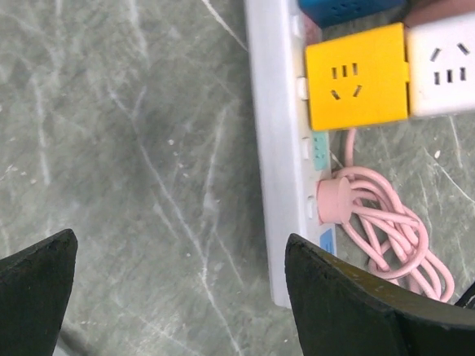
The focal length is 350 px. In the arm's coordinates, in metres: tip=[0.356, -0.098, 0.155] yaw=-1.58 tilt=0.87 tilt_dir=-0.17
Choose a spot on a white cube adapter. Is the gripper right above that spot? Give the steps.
White cube adapter: pixel (468, 54)
Spot straight below the gripper: (154, 213)
Offset right in the picture ≈ 0.175 m
Offset up in the picture ≈ 0.103 m
Picture right, in the arm's axes = (cos(yaw), sin(yaw)) = (cos(-1.58), sin(-1.58)) = (-0.009, -1.000)
Picture up, in the arm's axes = (-sin(yaw), cos(yaw)) = (1.000, -0.009)
Move = offset right * picture right + offset up * picture up = 0.175 * (-0.009, -1.000) + 0.103 * (1.000, -0.009) = (0.101, -0.176) m
New position = tip + move = (0.356, -0.098) + (0.101, -0.176) = (0.457, -0.274) m
Distance to move = sqrt(0.101^2 + (-0.176)^2) = 0.203 m
Lined up (within 0.02 m)? 0.203 >= 0.02, so no
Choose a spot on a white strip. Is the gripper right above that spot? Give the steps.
White strip: pixel (277, 163)
Spot straight below the gripper: (154, 213)
Offset right in the picture ≈ 0.079 m
Offset up in the picture ≈ 0.039 m
Picture right, in the arm's axes = (cos(yaw), sin(yaw)) = (cos(-1.58), sin(-1.58)) = (-0.009, -1.000)
Picture up, in the arm's axes = (-sin(yaw), cos(yaw)) = (1.000, -0.009)
Move = offset right * picture right + offset up * picture up = 0.079 * (-0.009, -1.000) + 0.039 * (1.000, -0.009) = (0.038, -0.079) m
New position = tip + move = (0.356, -0.098) + (0.038, -0.079) = (0.394, -0.177) m
Distance to move = sqrt(0.038^2 + (-0.079)^2) = 0.088 m
Lined up (within 0.02 m)? 0.088 >= 0.02, so no
